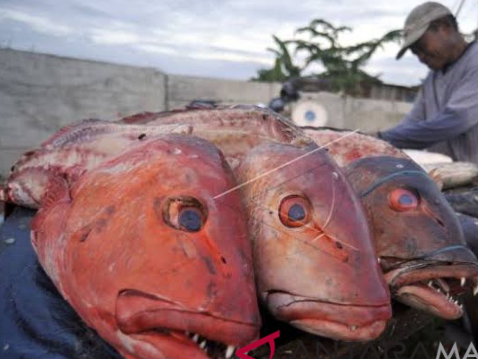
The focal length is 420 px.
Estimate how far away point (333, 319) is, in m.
0.504
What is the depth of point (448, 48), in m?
1.464
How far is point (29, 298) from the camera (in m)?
0.604
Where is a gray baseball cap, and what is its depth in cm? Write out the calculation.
Pixel: (420, 23)
Edges: (397, 59), (438, 3)
Span in the image = √((438 − 397)² + (59 − 3)²) = 69 px
Actual span ≈ 24.5 cm
Distance from the camera = focal length × actual span / span in the image = 420 × 24.5 / 69 = 149.1 cm
